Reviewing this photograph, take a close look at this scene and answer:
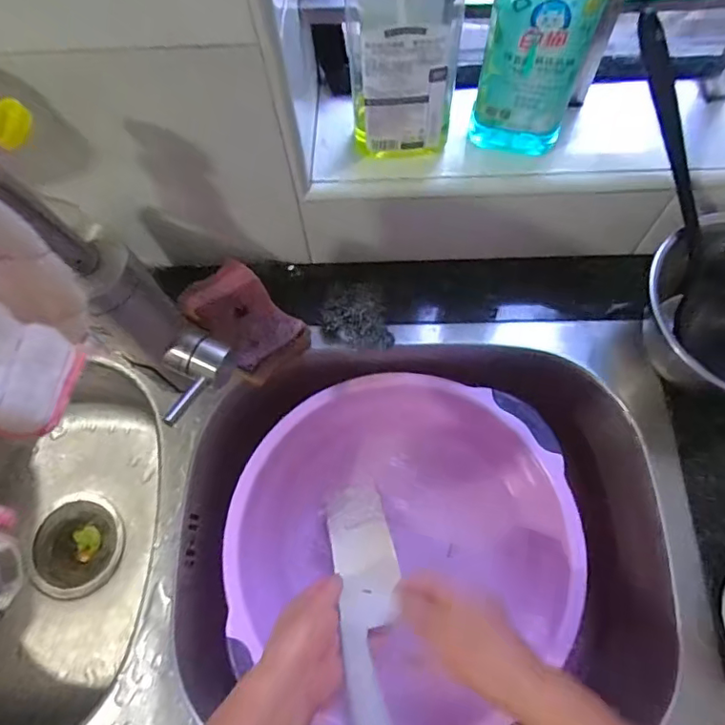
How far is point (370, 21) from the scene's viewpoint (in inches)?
14.78

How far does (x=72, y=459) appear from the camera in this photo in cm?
65.8

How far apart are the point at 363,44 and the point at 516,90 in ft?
0.40

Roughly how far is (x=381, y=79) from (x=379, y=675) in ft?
1.59

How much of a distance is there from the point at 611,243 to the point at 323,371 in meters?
0.31

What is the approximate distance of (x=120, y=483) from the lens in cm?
63.8

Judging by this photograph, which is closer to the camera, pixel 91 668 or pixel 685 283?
pixel 685 283

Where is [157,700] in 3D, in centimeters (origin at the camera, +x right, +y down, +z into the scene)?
(-16.0, 26.4, 42.4)

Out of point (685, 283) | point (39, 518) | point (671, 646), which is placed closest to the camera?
point (671, 646)

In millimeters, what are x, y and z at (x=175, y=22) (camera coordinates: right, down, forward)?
(-155, -282, 449)

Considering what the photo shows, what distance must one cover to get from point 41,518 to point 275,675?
1.321ft

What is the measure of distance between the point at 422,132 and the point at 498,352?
22.9 centimetres

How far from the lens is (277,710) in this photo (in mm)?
373

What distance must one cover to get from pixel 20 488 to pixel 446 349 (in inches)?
21.20

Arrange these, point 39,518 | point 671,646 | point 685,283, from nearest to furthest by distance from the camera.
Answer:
1. point 671,646
2. point 685,283
3. point 39,518

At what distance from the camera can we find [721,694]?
16.22 inches

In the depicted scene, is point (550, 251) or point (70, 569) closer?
point (550, 251)

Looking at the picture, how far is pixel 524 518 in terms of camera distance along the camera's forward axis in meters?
0.55

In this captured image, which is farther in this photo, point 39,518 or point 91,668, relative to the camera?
point 39,518

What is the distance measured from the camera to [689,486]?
1.541 ft

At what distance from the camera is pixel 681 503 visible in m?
0.46

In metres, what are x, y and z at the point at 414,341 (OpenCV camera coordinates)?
(0.054, -0.021, 0.558)

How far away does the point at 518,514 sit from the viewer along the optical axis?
0.55 m
